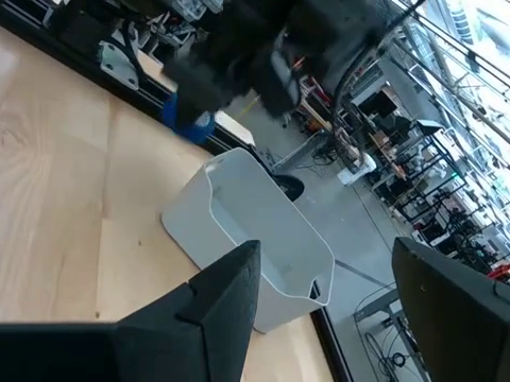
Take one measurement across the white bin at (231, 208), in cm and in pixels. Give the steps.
Real span ≈ 18.2 cm
Opposite edges: (194, 176), (312, 310)
Span in the image = √((312 - 194)² + (310 - 176)²) = 179 px
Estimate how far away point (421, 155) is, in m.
4.547
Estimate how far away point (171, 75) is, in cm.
27.6
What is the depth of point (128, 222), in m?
0.325
